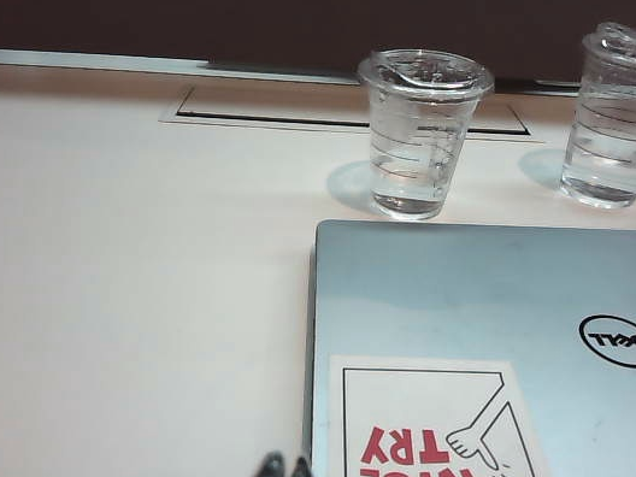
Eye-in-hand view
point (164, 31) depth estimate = 0.665 meters
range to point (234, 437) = 0.250 meters
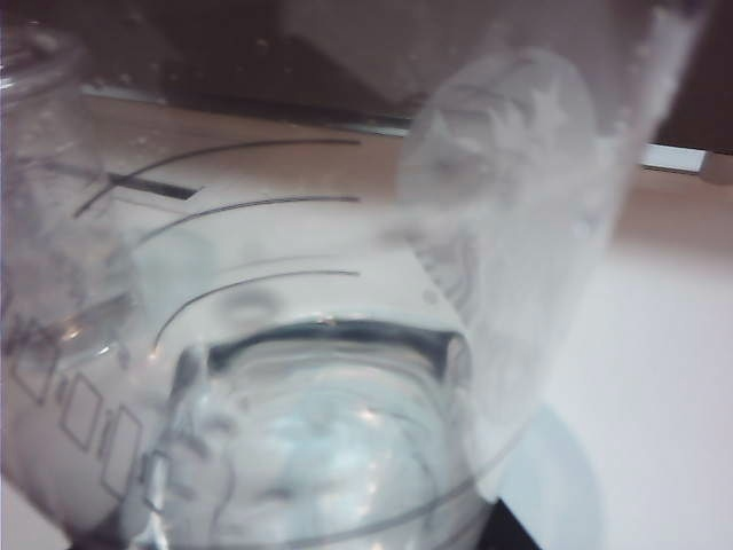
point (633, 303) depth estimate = 0.249 meters
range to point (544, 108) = 0.354 meters
